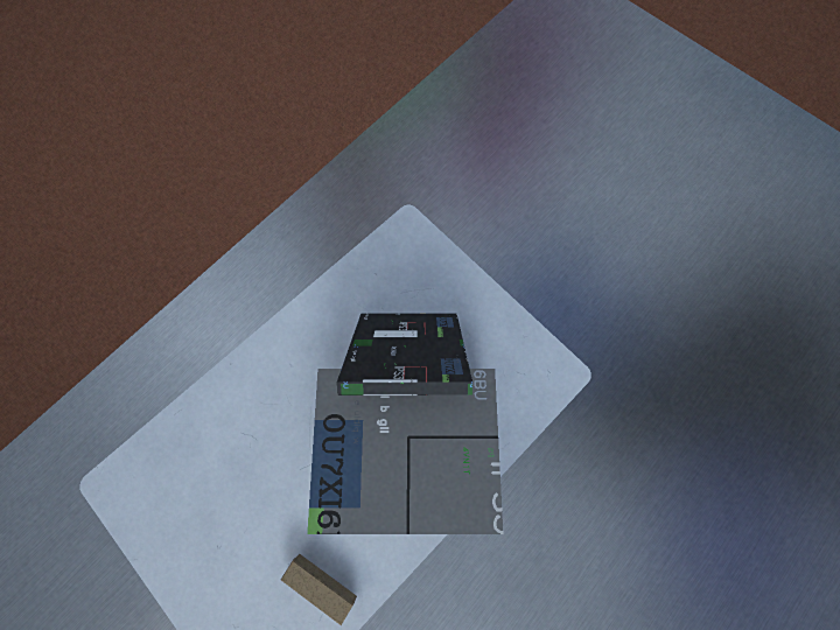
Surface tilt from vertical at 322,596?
approximately 90 deg

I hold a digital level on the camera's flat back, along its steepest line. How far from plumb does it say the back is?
approximately 74 deg

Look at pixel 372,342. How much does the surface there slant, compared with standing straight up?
approximately 37 deg

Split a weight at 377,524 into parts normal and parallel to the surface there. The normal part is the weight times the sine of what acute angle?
approximately 90 deg

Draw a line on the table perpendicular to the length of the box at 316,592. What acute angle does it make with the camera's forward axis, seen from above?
approximately 32 deg

